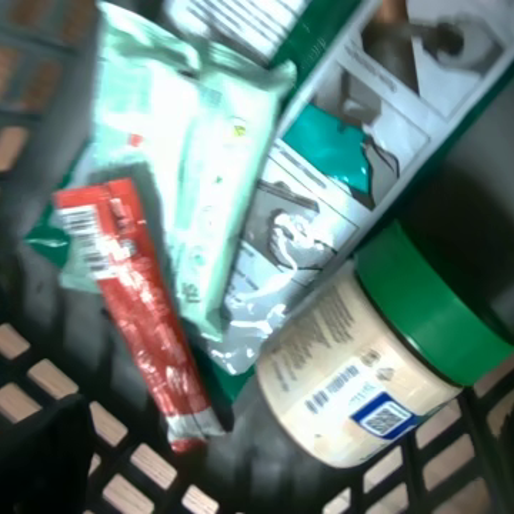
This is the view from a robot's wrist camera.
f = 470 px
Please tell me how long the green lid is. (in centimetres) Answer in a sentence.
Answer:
In the real world, the longest dimension of the green lid is about 6.1 cm.
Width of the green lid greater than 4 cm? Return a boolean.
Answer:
False
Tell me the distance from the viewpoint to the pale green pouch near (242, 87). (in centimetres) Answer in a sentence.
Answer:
The photo places the pale green pouch near (242, 87) at a depth of 17.9 cm.
